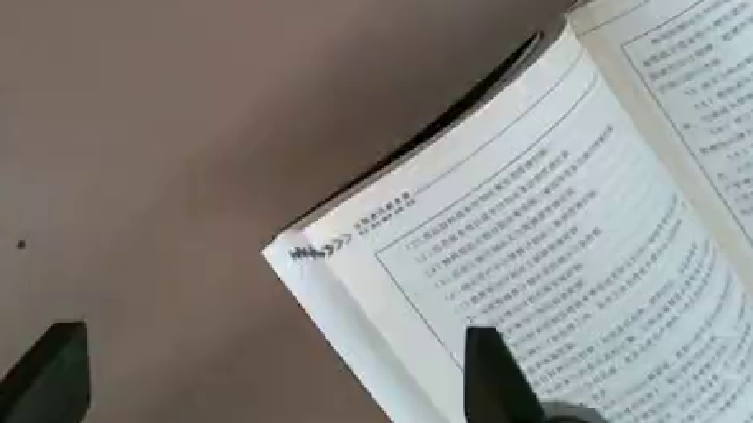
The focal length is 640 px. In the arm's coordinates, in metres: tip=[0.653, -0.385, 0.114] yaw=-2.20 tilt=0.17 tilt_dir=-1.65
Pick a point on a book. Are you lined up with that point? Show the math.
Book: pixel (625, 201)
Going straight down, the gripper lands at: (259, 236)
Gap right in the picture ≈ 0.143 m
Gap up in the picture ≈ 0.018 m
Picture right, in the arm's axes = (cos(yaw), sin(yaw)) = (cos(-2.20), sin(-2.20)) = (-0.589, -0.808)
Picture up, in the arm's axes = (-sin(yaw), cos(yaw)) = (0.808, -0.589)
Move = gap right × picture right + gap up × picture up = 0.143 × (-0.589, -0.808) + 0.018 × (0.808, -0.589) = (-0.070, -0.126) m
Goal = tip + move = (0.653, -0.385) + (-0.070, -0.126) = (0.583, -0.511) m
Length of the move = √((-0.070)² + (-0.126)²) = 0.144 m
Lined up (within 0.02 m)? 0.144 ≥ 0.02, so no
